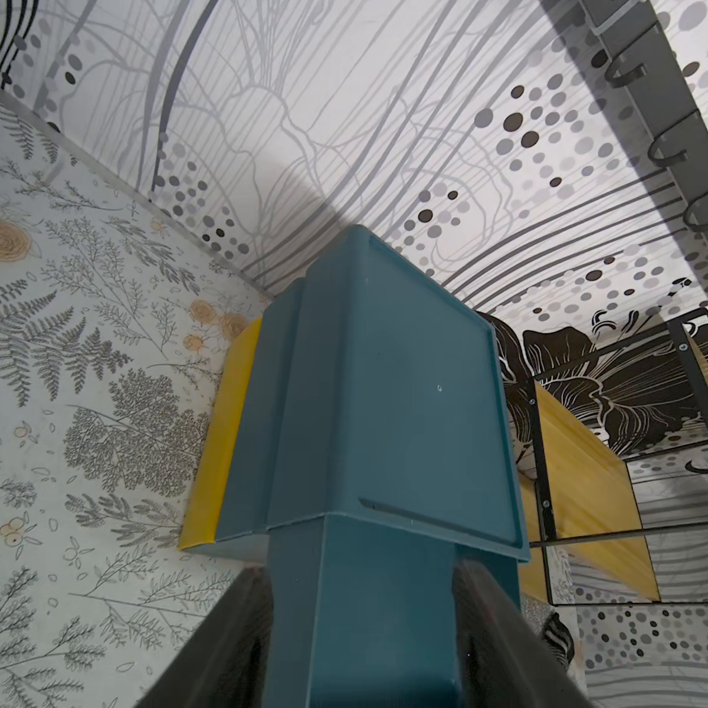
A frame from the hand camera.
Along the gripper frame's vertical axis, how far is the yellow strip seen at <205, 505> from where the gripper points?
6.4 inches down
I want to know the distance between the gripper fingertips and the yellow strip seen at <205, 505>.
10.7 inches
